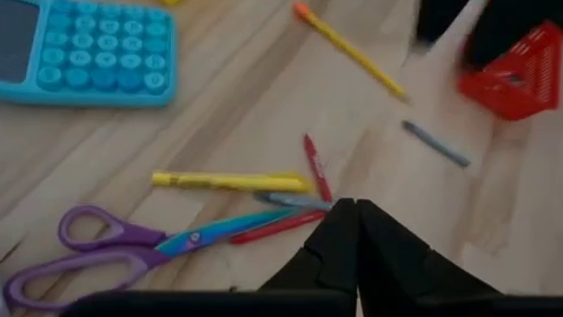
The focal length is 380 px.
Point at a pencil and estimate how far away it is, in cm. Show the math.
Pixel: (303, 11)
Opposite edges: (295, 4), (408, 100)
Size in the image = √((408 − 295)² + (100 − 4)²) = 148 px
Physical size ≈ 17.7 cm
Depth = focal length × physical size ÷ size in the image = 380 × 17.7 ÷ 148 = 45.4 cm
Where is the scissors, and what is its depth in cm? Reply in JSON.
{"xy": [143, 246], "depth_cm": 28.8}
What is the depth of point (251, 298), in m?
0.035
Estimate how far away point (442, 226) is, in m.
0.383
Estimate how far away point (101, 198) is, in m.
0.299
